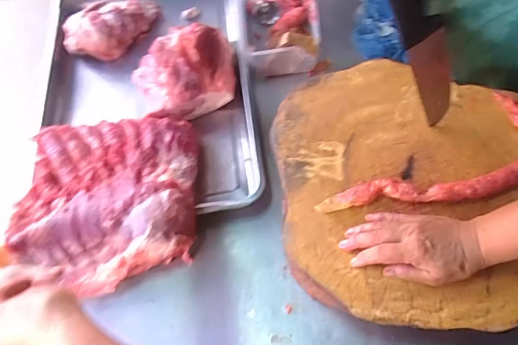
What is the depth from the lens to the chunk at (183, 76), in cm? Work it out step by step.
Edge pixels: (132, 76), (236, 76)
Real size parallel to the image plane ≈ 19.0 cm
Apparent size = 236 - 132 = 104 px
Focal length ≈ 420 px
Distance from the camera = focal length × real size / apparent size = 420 × 19.0 / 104 = 76.7 cm
